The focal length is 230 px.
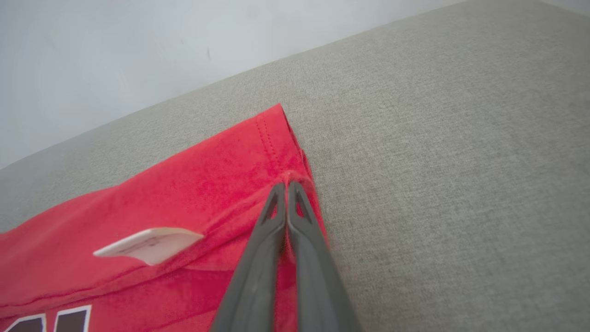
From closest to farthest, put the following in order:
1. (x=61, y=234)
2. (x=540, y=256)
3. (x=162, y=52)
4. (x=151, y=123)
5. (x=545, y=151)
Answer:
(x=540, y=256)
(x=545, y=151)
(x=61, y=234)
(x=151, y=123)
(x=162, y=52)

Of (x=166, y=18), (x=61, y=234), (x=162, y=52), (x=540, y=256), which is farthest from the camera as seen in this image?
(x=162, y=52)

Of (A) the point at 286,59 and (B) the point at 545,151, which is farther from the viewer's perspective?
(A) the point at 286,59

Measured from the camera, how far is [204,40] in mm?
411

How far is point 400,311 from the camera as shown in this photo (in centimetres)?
9.1

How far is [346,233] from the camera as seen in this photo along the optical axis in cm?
11.6

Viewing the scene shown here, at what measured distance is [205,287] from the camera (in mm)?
116

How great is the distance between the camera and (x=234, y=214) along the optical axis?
12.4cm

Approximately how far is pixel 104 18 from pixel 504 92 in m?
0.572

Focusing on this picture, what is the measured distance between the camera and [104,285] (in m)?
0.126

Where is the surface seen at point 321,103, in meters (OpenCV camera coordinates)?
(0.022, -0.066, 0.189)

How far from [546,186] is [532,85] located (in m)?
0.084

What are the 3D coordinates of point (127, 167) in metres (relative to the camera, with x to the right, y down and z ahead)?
(-0.167, -0.015, 0.220)

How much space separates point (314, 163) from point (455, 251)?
0.294ft

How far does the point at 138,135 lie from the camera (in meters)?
0.266

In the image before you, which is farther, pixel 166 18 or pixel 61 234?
pixel 166 18

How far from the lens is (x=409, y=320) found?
0.290 feet

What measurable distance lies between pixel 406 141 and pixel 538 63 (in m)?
0.122

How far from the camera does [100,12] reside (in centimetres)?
36.7

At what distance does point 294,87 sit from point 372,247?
0.176 metres

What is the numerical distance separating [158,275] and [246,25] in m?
0.430

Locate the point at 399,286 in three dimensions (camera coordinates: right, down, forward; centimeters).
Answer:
(4.5, 4.5, 9.6)

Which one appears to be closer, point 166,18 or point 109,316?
point 109,316
